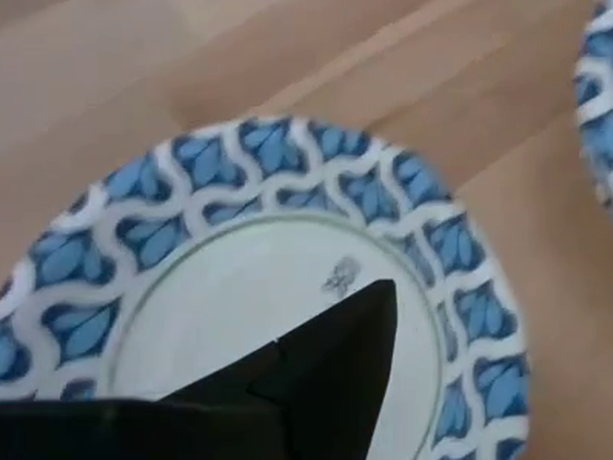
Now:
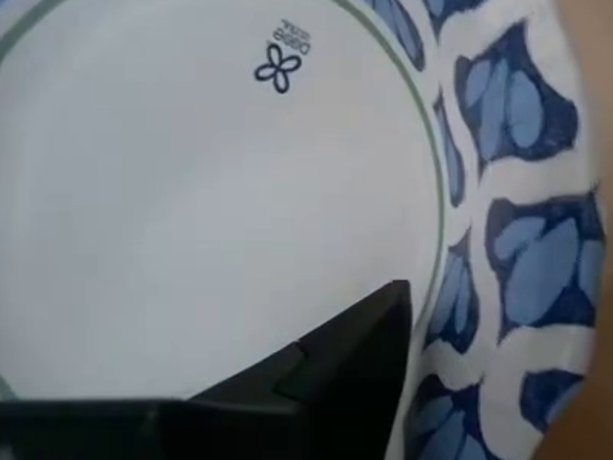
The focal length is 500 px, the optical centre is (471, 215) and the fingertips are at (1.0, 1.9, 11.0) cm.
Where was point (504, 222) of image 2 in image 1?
[483, 368]
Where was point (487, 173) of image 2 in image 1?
[472, 344]
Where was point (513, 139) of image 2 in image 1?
[488, 329]
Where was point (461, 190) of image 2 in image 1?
[455, 353]
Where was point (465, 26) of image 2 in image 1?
[463, 277]
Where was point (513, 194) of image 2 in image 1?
[488, 355]
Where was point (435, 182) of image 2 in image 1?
[436, 353]
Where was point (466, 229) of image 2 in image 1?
[459, 374]
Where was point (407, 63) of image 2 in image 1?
[422, 284]
